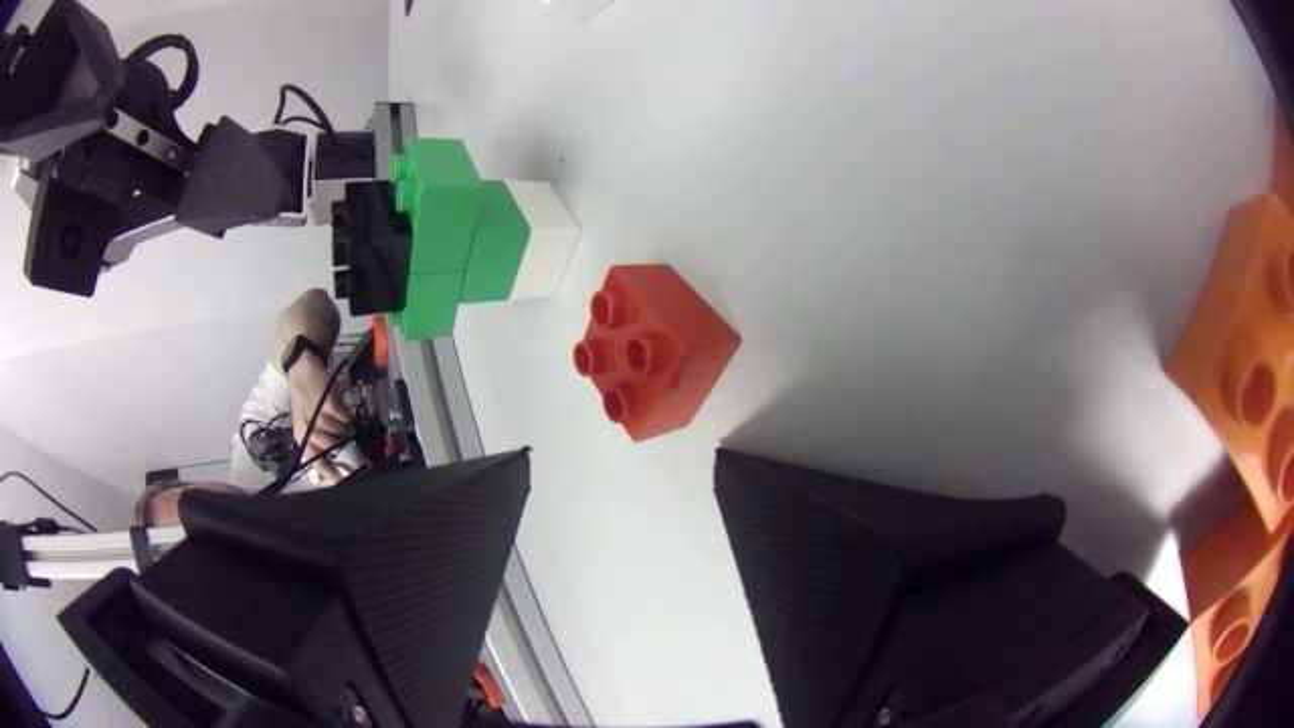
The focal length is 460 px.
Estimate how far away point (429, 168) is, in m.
0.116
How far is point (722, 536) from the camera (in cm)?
11.6
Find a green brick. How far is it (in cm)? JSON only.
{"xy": [500, 239], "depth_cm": 13.9}
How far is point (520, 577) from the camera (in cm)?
24.7
